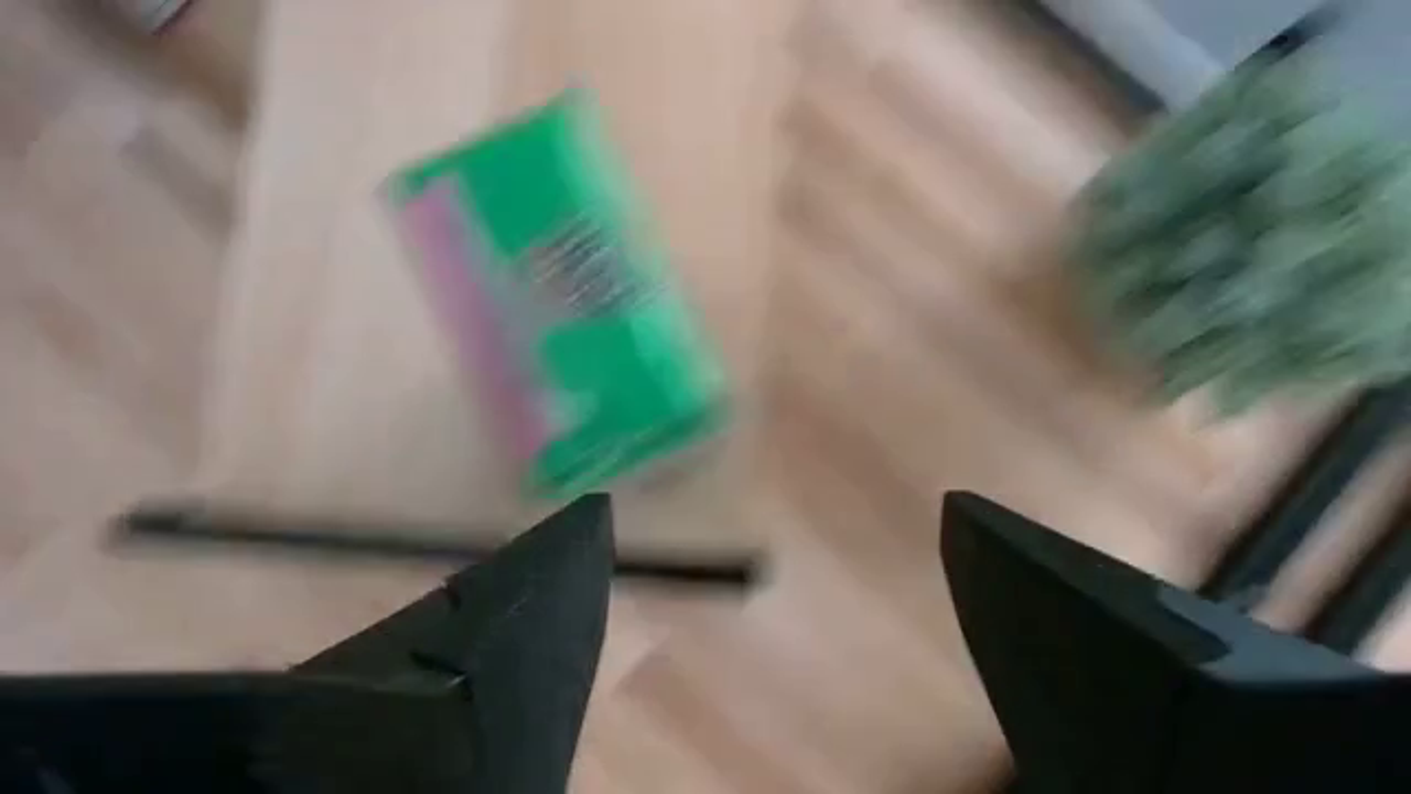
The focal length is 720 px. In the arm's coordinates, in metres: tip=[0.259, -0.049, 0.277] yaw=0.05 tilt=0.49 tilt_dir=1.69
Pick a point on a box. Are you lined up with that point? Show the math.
Box: pixel (558, 298)
Where the gripper would land: (758, 497)
Error right in the picture ≈ -0.040 m
Error up in the picture ≈ 0.039 m
Picture right, in the arm's axes = (cos(yaw), sin(yaw)) = (cos(0.05), sin(0.05)) = (0.999, 0.050)
Picture up, in the arm's axes = (-sin(yaw), cos(yaw)) = (-0.050, 0.999)
Move = error right * picture right + error up * picture up = -0.040 * (0.999, 0.050) + 0.039 * (-0.050, 0.999) = (-0.042, 0.037) m
Goal = tip + move = (0.259, -0.049) + (-0.042, 0.037) = (0.217, -0.012) m
Distance to move = sqrt((-0.042)^2 + 0.037^2) = 0.056 m
Lined up (within 0.02 m)? 0.056 >= 0.02, so no
